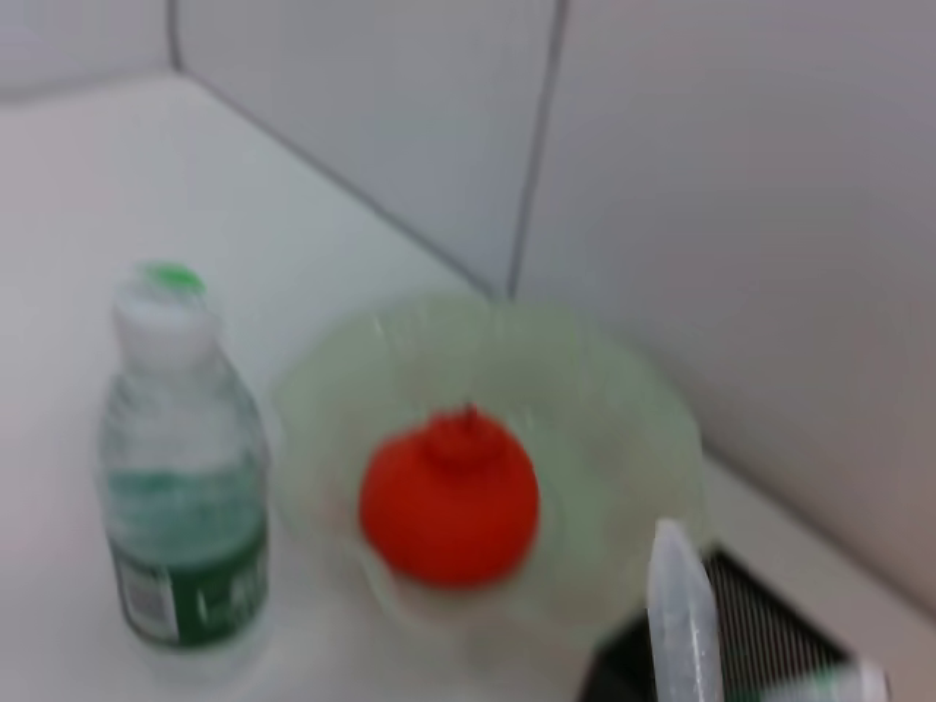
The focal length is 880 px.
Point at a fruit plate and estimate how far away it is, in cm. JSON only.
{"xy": [609, 438], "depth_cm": 48.1}
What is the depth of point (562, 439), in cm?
49.9
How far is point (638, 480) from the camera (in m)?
0.457
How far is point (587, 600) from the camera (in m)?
0.413
